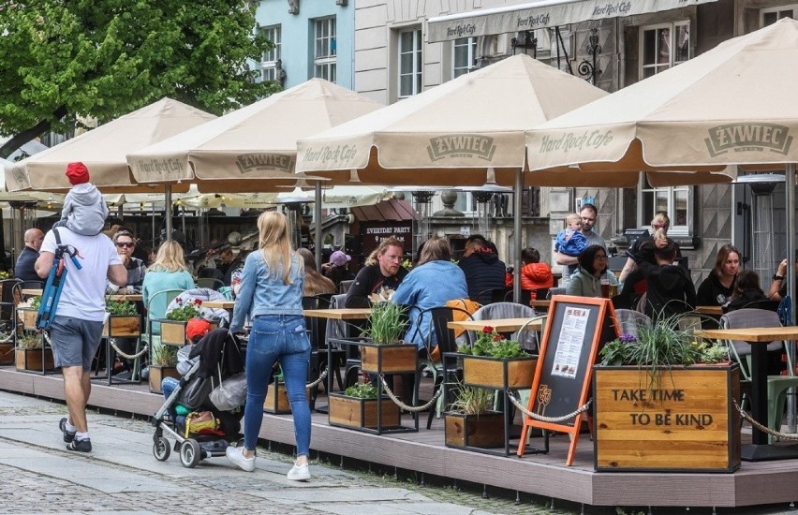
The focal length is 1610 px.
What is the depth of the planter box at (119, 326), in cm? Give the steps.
Edge pixels: (103, 326), (140, 327)
True span ≈ 36.6 cm
Apparent span = √((140 - 103)² + (327 - 326)²) = 37 px
Distance = focal length × true span / apparent span = 1610 × 36.6 / 37 = 1592.6 cm
